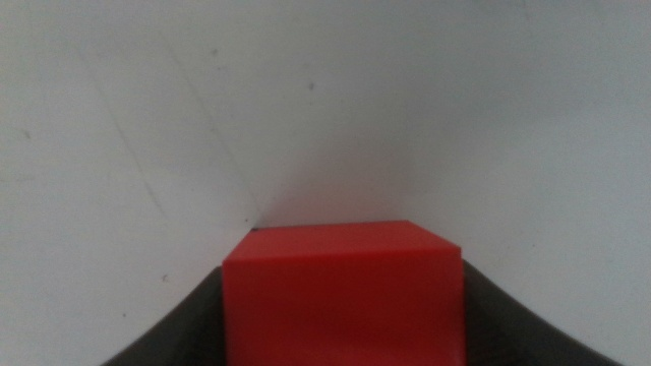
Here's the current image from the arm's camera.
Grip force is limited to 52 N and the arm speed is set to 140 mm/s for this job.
<question>Say the depth of the red cube at (342, 295). (in mm) A rough figure will do.</question>
<answer>102 millimetres</answer>
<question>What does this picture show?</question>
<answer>It shows a close-up of a red, box-shaped object against a scuffed, pale surface, with dark shapes on either side of it.</answer>
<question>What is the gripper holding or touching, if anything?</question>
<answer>Apparently a red block</answer>
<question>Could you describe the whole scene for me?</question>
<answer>A red block-like object fills the lower middle of the view, in front of a pale greyish-white surface. The surface has a few faint scratches and small dark specks, and there is a soft reddish tint on it just beyond the block. Dark, blurry shapes show on both sides of the block near the bottom edge.</answer>
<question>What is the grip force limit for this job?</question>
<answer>The grip force limit is 52 N.</answer>
